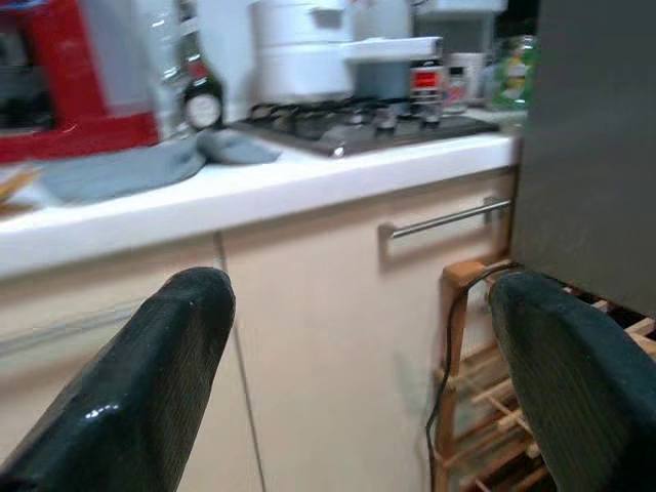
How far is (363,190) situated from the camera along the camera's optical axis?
43.0cm

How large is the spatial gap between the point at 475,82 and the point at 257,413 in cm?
74.5

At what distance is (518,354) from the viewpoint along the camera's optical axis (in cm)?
9.1

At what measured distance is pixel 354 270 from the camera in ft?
1.514

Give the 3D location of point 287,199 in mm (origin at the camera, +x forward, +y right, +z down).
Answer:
(392, -41, -44)

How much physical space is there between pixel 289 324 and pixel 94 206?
8.55 inches

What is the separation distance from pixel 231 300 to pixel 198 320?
2.1 cm

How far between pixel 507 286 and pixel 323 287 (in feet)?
1.182

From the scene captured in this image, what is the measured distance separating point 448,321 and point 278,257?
0.272m

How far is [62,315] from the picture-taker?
32.5 centimetres

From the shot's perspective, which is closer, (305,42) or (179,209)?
(179,209)

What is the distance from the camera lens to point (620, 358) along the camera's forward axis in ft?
0.211

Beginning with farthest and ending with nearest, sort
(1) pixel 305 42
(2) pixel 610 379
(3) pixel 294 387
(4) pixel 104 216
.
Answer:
(1) pixel 305 42 > (3) pixel 294 387 > (4) pixel 104 216 > (2) pixel 610 379

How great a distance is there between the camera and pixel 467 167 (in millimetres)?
493

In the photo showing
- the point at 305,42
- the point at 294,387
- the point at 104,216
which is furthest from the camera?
the point at 305,42

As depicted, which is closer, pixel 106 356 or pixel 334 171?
pixel 106 356

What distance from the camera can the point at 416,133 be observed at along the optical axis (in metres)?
0.527

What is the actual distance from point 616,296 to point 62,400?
517 mm

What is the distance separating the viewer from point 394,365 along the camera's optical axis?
0.553 meters

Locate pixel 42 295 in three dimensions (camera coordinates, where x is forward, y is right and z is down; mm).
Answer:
(314, -218, 37)

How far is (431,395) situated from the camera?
619mm

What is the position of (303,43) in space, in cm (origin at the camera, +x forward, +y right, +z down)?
(66.4, -4.3, -32.3)

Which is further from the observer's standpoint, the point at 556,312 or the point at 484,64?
the point at 484,64
